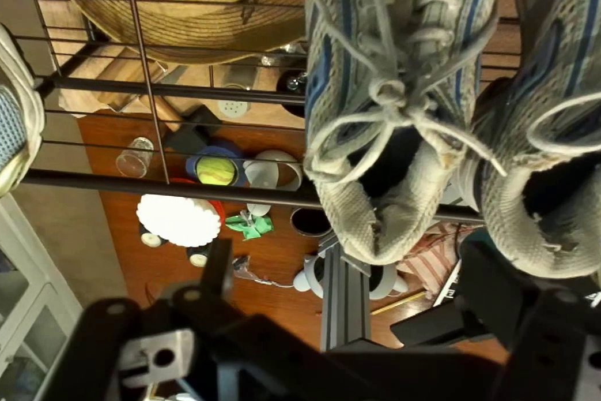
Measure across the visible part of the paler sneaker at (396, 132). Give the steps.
Physical span ≈ 8.2 cm
Opposite edges: (306, 132), (469, 132)
Span in pixels = 469 - 306 = 163 px
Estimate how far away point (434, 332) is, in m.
0.463
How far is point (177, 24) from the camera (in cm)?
42.1
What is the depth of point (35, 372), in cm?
231.4
